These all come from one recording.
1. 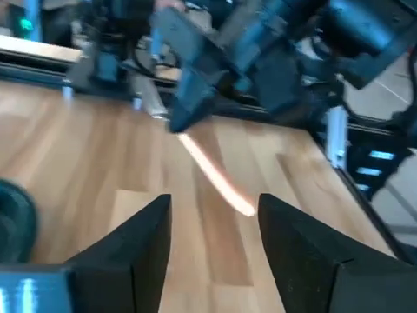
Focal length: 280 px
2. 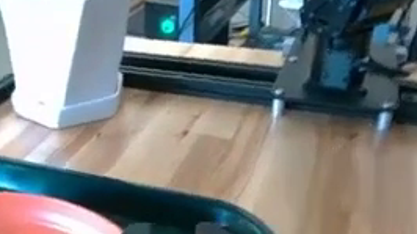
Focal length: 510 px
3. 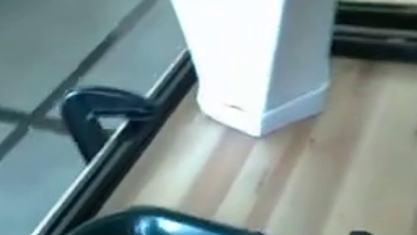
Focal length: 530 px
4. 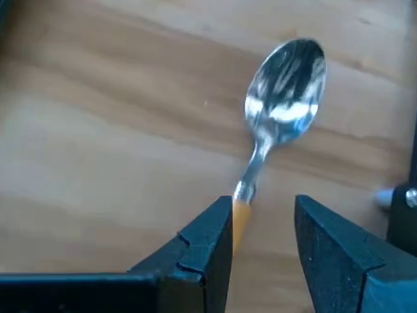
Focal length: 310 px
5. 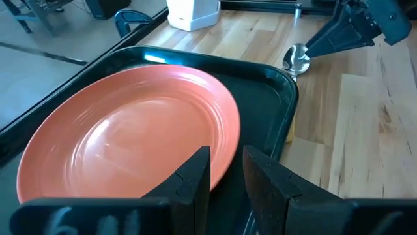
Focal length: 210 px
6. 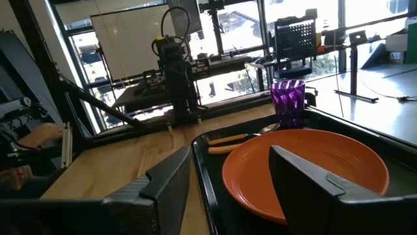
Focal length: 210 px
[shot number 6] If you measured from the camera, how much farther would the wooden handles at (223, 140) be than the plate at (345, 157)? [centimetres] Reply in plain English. The front-to-back separation from the plate at (345, 157) back to the wooden handles at (223, 140) is 19.5 centimetres.
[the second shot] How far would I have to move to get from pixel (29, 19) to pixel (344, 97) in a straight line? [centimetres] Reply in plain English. The vector from pixel (29, 19) to pixel (344, 97) has a length of 33.2 centimetres.
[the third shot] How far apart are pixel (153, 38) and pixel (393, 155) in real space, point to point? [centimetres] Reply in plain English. Pixel (153, 38) and pixel (393, 155) are 218.2 centimetres apart.
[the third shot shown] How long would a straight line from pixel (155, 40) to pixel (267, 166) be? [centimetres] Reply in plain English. The segment joining pixel (155, 40) and pixel (267, 166) has a length of 212.4 centimetres.
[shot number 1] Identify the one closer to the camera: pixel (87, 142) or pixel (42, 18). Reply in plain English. Between pixel (87, 142) and pixel (42, 18), the lens is nearest to pixel (87, 142).
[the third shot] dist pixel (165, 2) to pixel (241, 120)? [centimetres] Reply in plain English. The direct distance between pixel (165, 2) and pixel (241, 120) works out to 239.0 centimetres.
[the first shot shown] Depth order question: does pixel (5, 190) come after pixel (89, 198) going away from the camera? Nope
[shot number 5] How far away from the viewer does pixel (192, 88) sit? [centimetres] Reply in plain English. The range from the camera to pixel (192, 88) is 30.8 centimetres.
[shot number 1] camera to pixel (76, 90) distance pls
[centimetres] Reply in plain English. Judging by eye, pixel (76, 90) is 42.6 centimetres from the camera.
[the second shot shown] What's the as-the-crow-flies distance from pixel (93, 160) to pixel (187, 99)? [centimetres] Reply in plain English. Between pixel (93, 160) and pixel (187, 99), the distance is 16.7 centimetres.
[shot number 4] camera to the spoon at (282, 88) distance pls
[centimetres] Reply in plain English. The range from the camera to the spoon at (282, 88) is 17.0 centimetres.
